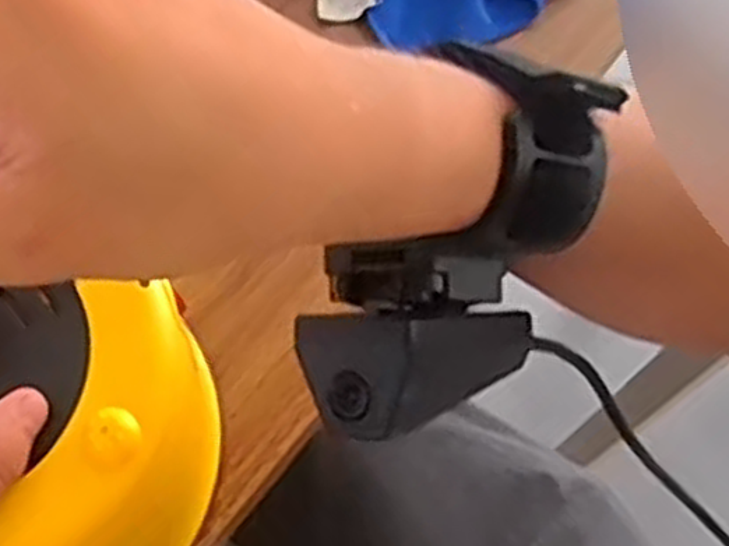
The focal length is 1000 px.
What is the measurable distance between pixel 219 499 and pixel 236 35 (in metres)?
0.282

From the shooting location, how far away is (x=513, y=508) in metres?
0.581

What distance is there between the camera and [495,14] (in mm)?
535

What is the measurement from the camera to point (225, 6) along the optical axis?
186mm

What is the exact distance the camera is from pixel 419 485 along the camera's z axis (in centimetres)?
58.1

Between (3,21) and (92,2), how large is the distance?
1.6 centimetres

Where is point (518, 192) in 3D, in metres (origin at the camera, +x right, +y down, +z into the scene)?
(0.034, -0.019, 0.229)

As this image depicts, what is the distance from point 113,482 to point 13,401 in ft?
0.133

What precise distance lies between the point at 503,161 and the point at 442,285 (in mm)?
38

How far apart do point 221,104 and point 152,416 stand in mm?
171

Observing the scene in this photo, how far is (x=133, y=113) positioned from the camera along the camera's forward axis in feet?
0.555

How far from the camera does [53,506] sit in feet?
1.025

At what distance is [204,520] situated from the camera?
1.380ft

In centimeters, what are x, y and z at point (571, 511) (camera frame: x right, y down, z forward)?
(11.0, 12.9, 58.4)

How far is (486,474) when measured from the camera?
59.3 cm

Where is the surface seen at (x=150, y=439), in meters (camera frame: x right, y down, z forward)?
(-0.069, 0.053, 0.318)

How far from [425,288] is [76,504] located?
0.143 meters

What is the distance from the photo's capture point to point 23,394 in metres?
0.311
